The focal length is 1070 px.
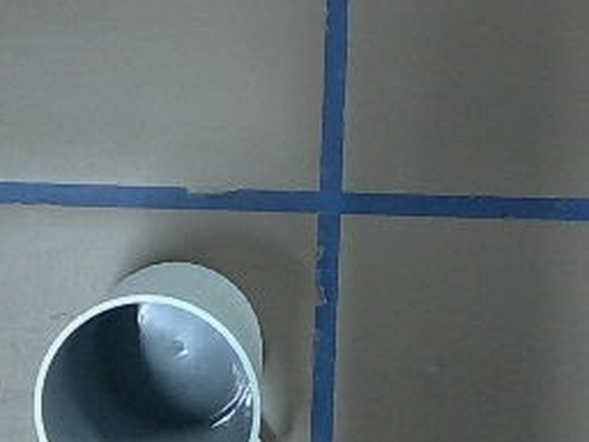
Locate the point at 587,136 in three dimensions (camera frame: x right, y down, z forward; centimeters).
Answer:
(13.0, -3.7, 47.5)

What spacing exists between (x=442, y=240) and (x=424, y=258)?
1.2 centimetres

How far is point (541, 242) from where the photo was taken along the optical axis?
0.481 metres

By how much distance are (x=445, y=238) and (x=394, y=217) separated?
0.080 feet

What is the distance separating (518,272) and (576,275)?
26 millimetres

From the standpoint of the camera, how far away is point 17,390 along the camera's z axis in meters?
0.490

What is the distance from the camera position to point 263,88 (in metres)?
0.472

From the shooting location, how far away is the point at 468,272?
0.483 metres

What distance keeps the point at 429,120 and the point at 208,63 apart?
0.102 meters

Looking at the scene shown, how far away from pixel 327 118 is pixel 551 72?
3.96 inches

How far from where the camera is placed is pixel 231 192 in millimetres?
478

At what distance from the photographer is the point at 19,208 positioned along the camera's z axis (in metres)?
0.479

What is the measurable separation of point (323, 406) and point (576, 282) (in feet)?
0.416

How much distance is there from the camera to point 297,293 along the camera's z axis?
0.485 metres

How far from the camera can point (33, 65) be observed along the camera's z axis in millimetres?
470

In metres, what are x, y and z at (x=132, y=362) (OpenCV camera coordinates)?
(-0.074, 0.064, 0.488)

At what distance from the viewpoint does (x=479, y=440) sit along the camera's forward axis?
0.493 metres

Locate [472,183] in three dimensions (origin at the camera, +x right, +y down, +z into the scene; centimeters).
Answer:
(7.9, -1.7, 47.8)
